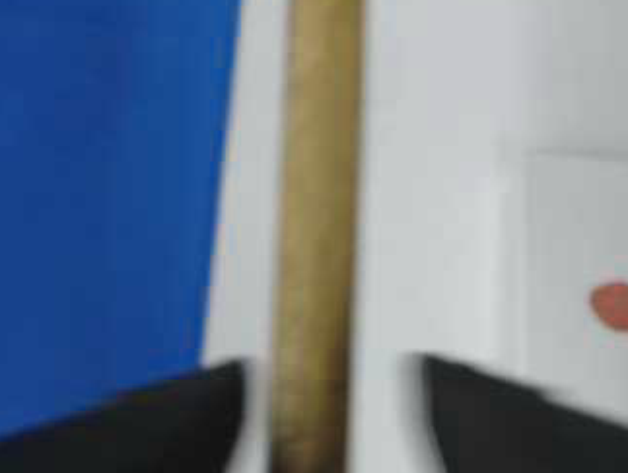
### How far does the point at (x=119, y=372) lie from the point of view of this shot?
Close to 0.338 m.

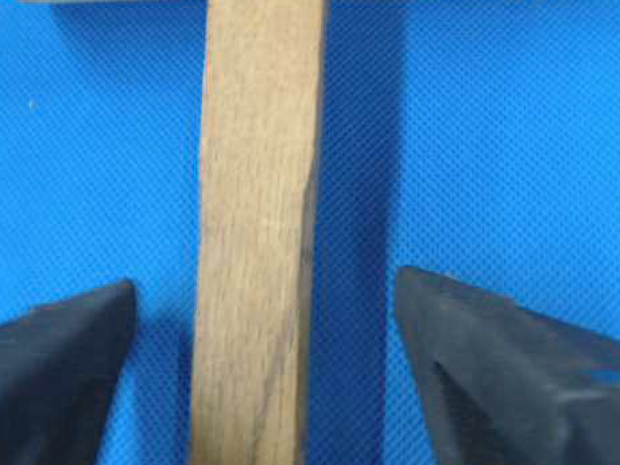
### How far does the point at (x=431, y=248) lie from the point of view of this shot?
Close to 0.149 m.

